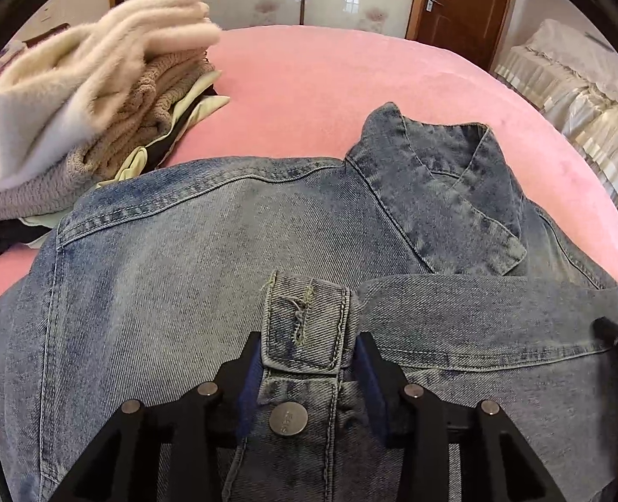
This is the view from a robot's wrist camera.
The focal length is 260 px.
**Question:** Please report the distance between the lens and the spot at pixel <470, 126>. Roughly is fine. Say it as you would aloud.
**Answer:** one hundred ninety-six millimetres

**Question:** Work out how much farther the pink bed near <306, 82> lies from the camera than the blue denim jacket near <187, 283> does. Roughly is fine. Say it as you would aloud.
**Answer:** two hundred nine millimetres

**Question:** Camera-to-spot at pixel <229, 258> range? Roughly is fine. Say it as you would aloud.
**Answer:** one hundred thirty millimetres

